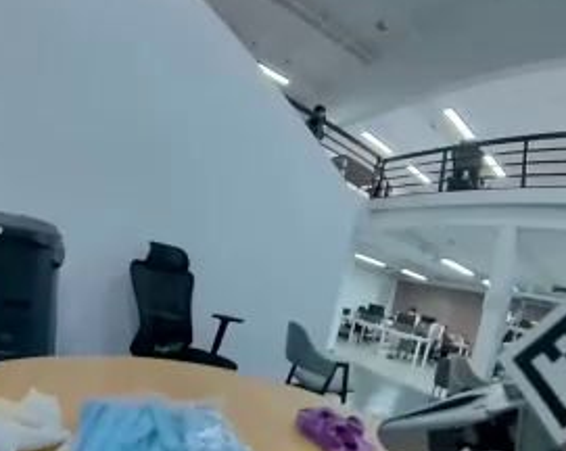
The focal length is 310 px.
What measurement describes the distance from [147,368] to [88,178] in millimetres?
1612

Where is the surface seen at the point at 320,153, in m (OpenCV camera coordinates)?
(0.361, -0.713, 3.135)

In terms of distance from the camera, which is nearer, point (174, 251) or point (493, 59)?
point (174, 251)

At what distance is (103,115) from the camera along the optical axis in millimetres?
1920

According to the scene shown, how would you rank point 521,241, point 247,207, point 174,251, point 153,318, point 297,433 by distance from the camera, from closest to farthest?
point 297,433, point 153,318, point 174,251, point 247,207, point 521,241

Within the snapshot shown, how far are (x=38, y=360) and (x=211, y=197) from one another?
6.286ft

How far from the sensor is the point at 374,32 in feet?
14.570

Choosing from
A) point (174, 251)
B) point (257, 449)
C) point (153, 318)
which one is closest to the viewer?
point (257, 449)

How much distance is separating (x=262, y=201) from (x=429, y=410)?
2.531 m

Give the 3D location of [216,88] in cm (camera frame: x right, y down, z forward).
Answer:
(-50.8, -106.2, 242.6)

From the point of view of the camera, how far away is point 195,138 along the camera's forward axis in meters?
2.314

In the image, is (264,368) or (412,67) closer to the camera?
(264,368)

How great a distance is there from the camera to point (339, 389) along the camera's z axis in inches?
70.43

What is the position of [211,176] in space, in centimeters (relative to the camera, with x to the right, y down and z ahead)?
(-52.8, -37.6, 239.4)

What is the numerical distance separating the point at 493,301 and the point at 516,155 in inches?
79.28

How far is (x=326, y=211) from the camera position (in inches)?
126.01

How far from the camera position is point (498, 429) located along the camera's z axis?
0.144 metres

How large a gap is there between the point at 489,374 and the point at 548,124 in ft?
12.385

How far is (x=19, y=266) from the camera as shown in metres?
1.105

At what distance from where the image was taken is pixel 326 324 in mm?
3207

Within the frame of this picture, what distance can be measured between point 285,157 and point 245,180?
479 millimetres

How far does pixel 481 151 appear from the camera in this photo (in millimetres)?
4055

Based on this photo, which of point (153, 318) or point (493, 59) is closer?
point (153, 318)
